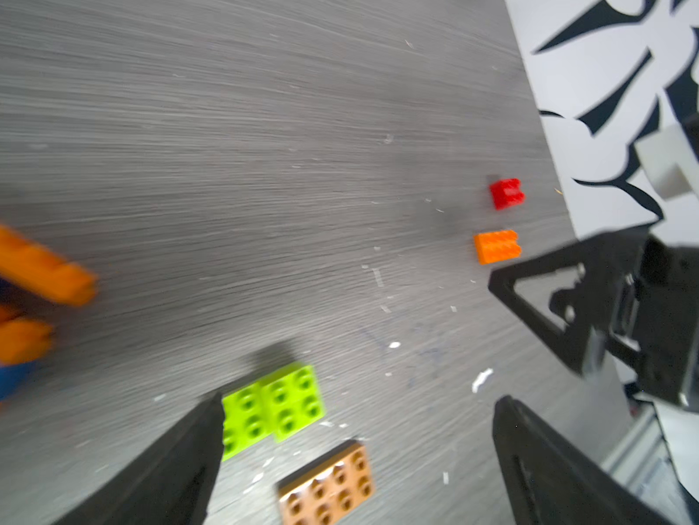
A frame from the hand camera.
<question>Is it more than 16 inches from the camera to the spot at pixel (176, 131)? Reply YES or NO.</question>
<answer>NO</answer>
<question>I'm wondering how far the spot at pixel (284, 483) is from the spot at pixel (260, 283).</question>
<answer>12.6 centimetres</answer>
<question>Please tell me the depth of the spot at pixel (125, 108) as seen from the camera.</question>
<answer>19.2 centimetres</answer>
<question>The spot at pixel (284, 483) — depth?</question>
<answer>19.9 centimetres</answer>
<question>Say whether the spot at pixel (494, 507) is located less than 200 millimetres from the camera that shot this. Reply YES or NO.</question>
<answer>NO</answer>
